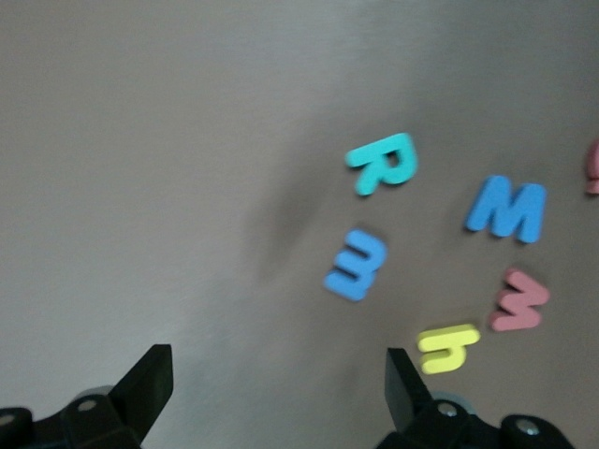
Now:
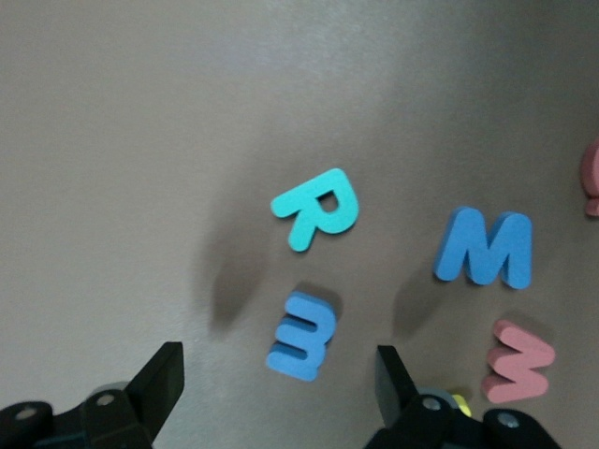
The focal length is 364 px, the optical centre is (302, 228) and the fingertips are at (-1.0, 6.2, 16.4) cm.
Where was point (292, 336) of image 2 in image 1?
[348, 263]
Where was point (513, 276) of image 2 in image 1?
[525, 233]
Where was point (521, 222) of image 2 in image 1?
[537, 191]
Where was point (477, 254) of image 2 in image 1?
[500, 213]
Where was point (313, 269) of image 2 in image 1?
[372, 211]
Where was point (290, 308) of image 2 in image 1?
[349, 240]
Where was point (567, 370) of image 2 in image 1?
[556, 309]
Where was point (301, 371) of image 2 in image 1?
[352, 292]
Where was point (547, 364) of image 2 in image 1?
[542, 303]
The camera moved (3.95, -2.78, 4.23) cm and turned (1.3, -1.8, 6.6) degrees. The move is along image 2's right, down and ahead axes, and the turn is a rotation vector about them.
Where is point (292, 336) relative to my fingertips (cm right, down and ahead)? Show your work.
In image 1: (348, 263)
Lens distortion: small
With the camera's turn undone = (348, 263) rotated by (-1.3, 1.8, -6.6) degrees = (364, 265)
Shift in x = 364 - 292 = 72 px
Pixels from centre = 364 - 302 = 62 px
Depth = (focal length × move right - pixels from centre × move ahead) / shift = (364 × 3.95 - 62 × 4.23) / 72 = (1437.8 - 262.26) / 72 = 1175.54 / 72 = 16.3 cm
Right of the camera = (x - centre x) × depth / focal length = (292 - 302) × 16.3 / 364 = -0.4 cm
Down from the camera = (y - centre y) × depth / focal length = (336 - 228) × 16.3 / 364 = 4.8 cm
From the fingertips = (right, down, depth) - fingertips = (-0.4, 4.8, 16.3) - (-1.0, 6.2, 16.4) = (0.6, -1.4, -0.1) cm
If I closed now, would that point be between the fingertips? maybe
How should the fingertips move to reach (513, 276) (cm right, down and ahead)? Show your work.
In image 1: (525, 233)
Lens distortion: small
With the camera's turn undone = (525, 233) rotated by (-1.3, 1.8, -6.6) degrees = (541, 215)
Shift in y = 215 - 276 = -61 px
Pixels from centre = 215 - 228 = -13 px
Depth = (focal length × move down - pixels from centre × move ahead) / shift = (364 × (-2.78) - (-13) × 4.23) / (-61) = (-1011.92 - (-54.99)) / (-61) = -956.93 / (-61) = 15.7 cm
Right of the camera = (x - centre x) × depth / focal length = (513 - 302) × 15.7 / 364 = 9.1 cm
Down from the camera = (y - centre y) × depth / focal length = (276 - 228) × 15.7 / 364 = 2.1 cm
From the fingertips = (right, down, depth) - fingertips = (9.1, 2.1, 15.7) - (-1.0, 6.2, 16.4) = (10.1, -4.1, -0.7) cm
If I closed now, would that point be between the fingertips? no
